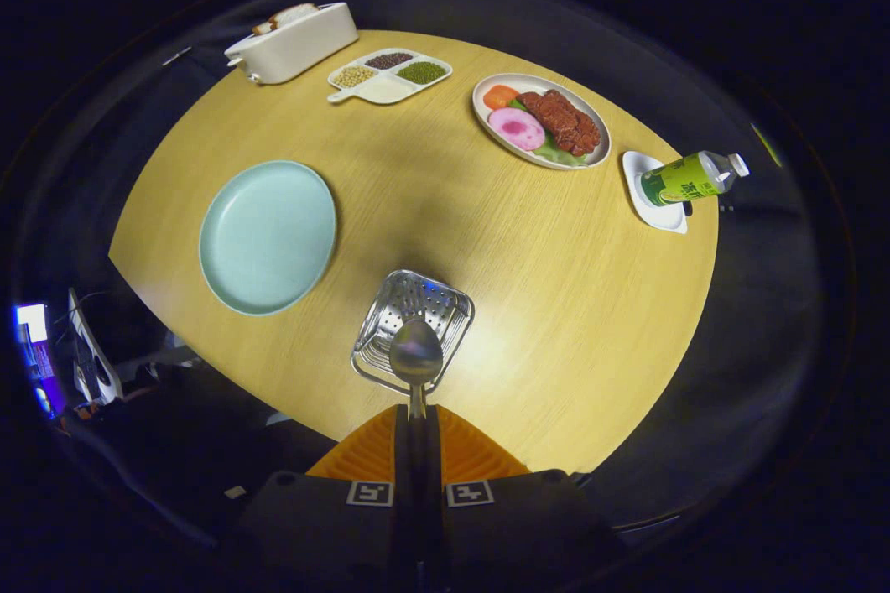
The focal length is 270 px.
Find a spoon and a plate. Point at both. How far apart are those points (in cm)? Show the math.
Spoon: at (415, 356), depth ≈ 14.5 cm
Plate: at (266, 243), depth ≈ 30.1 cm
Offset in the image plane ≈ 22.6 cm
Depth offset = 30.1 - 14.5 = 15.6 cm
Total distance = sqrt(offset in the image plane^2 + depth offset^2) = sqrt(22.6^2 + 15.6^2) = 27.5 cm
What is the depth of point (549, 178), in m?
0.29
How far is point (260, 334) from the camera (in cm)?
31.5
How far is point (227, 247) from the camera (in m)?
0.30
